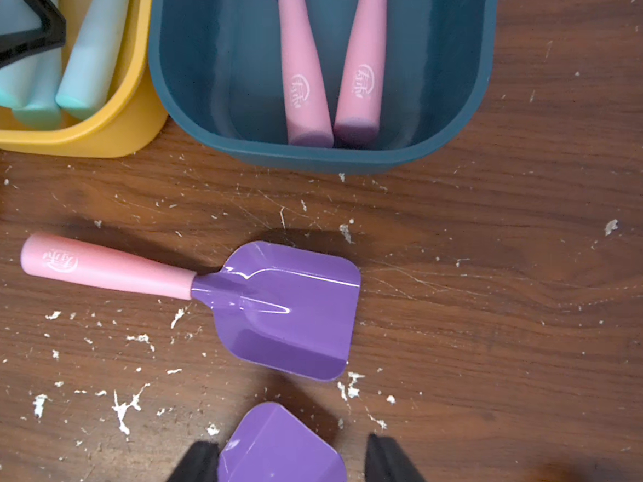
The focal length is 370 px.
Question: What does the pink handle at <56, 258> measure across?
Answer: 23 mm, roughly.

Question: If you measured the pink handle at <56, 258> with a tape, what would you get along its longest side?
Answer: close to 103 mm

